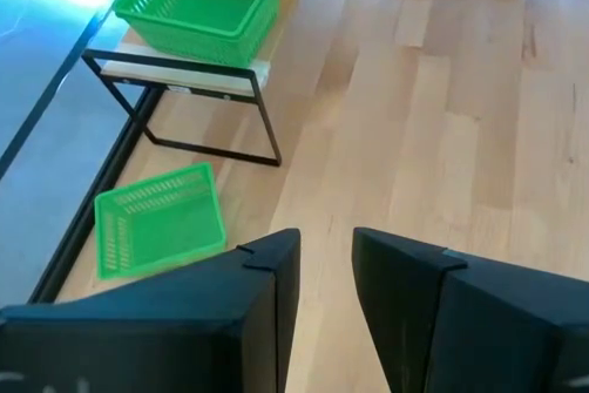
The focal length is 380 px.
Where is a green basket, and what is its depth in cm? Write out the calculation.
Pixel: (160, 222)
Edge pixels: (97, 243), (218, 205)
Size in the image = sqrt((218 - 97)^2 + (243 - 205)^2) = 127 px
Real size: about 15.5 cm
Distance = focal length * real size / size in the image = 380 * 15.5 / 127 = 46.4 cm
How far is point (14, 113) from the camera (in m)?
1.932
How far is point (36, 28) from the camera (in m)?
2.270
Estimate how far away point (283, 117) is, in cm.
57.0
